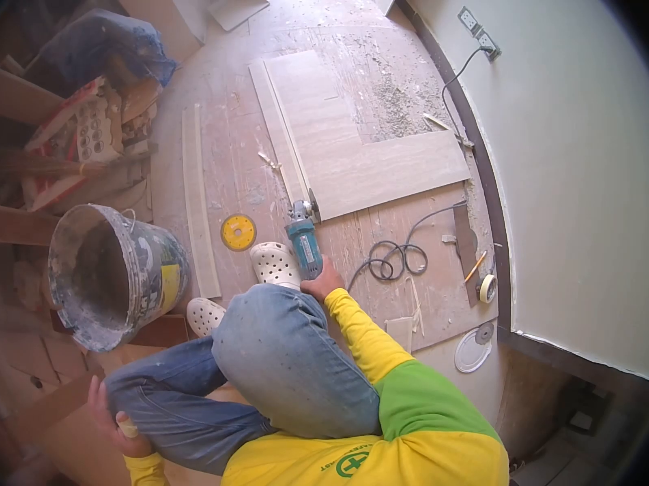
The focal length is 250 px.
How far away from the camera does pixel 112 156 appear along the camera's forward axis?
1.661 feet

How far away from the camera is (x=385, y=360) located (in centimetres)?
40.2

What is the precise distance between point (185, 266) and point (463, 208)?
852 millimetres

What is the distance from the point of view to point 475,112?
0.690m

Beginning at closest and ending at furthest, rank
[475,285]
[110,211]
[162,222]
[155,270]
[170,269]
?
[110,211] → [155,270] → [170,269] → [162,222] → [475,285]

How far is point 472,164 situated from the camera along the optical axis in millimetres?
758

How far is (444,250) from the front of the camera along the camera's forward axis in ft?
2.396

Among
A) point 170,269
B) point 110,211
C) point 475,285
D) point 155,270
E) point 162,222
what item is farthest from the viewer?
point 475,285

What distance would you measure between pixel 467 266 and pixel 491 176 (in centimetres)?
31.8

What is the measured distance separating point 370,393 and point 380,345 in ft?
0.449

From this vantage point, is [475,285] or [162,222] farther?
[475,285]

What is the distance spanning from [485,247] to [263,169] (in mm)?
770

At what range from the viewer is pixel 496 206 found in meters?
0.702

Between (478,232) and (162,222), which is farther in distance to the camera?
(478,232)

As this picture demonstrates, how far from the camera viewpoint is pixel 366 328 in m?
0.475

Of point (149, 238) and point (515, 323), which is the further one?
point (515, 323)

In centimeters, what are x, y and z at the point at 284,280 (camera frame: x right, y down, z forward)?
(-10.1, 9.6, 63.0)

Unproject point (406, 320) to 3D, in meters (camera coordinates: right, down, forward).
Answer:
(0.245, 0.228, 0.690)

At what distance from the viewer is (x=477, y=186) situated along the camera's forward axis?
752mm

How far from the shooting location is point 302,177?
68.3 centimetres

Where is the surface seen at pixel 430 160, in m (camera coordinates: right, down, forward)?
(0.341, -0.263, 0.724)

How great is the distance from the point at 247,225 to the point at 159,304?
32.3 centimetres

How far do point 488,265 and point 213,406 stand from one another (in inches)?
35.82
